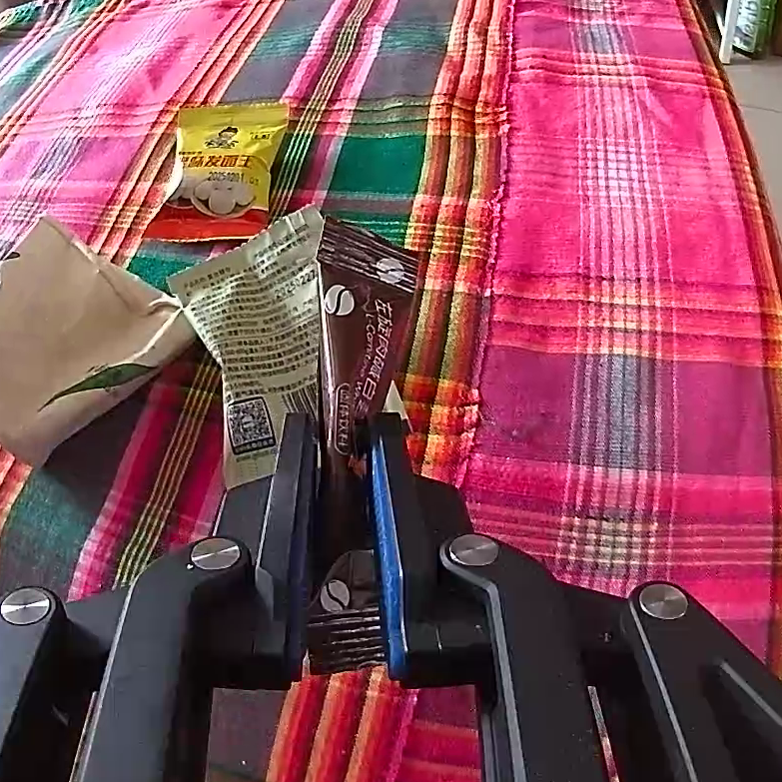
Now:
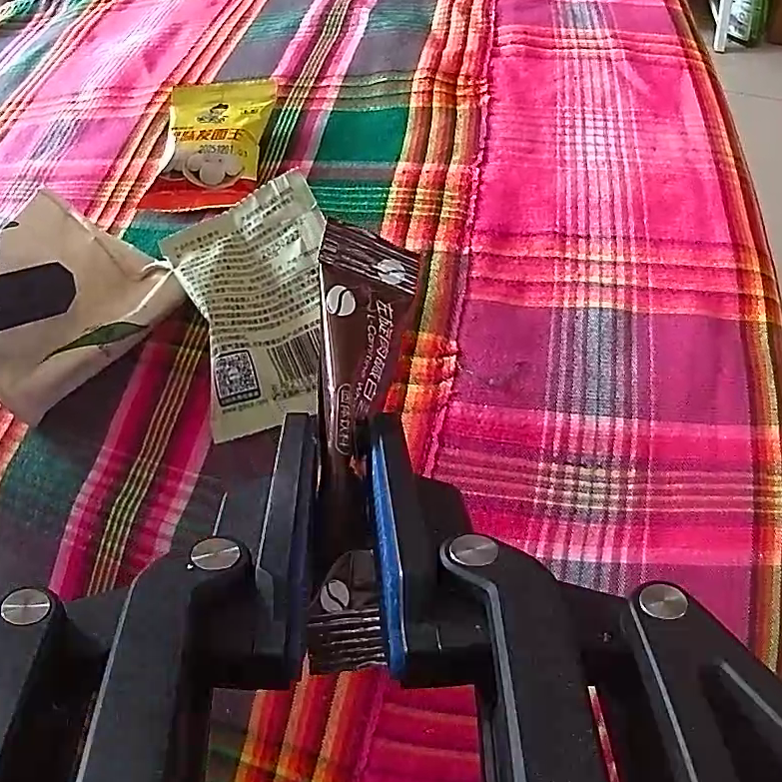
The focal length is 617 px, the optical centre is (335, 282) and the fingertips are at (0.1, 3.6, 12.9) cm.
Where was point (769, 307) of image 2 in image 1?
out of view
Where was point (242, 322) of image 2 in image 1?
[256, 366]
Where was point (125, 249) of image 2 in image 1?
[130, 280]
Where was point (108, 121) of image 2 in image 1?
[112, 140]
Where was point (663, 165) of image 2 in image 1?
[687, 202]
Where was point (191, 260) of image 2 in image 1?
[201, 298]
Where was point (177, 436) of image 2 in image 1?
[188, 483]
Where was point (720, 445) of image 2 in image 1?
[742, 498]
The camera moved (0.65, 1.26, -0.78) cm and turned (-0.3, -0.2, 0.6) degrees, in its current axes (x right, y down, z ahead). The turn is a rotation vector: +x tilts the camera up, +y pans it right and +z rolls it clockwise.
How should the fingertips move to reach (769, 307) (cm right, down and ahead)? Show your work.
Match in image 1: out of view, so can't triangulate
Depth by eye ≈ 16.8 cm
Right of the camera ≈ 14.5 cm
Down from the camera ≈ 0.8 cm
From the fingertips = (right, down, depth) - fingertips = (14.5, 0.8, 16.8) - (0.1, 3.6, 12.9) = (14.4, -2.8, 3.9) cm
Between the fingers? no
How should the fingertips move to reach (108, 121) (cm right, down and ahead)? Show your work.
Match in image 1: (112, 140)
Lens distortion: too large to triangulate
Depth by eye ≈ 31.3 cm
Right of the camera ≈ -12.4 cm
Down from the camera ≈ -8.8 cm
From the fingertips = (right, down, depth) - fingertips = (-12.4, -8.8, 31.3) - (0.1, 3.6, 12.9) = (-12.5, -12.4, 18.4) cm
Between the fingers? no
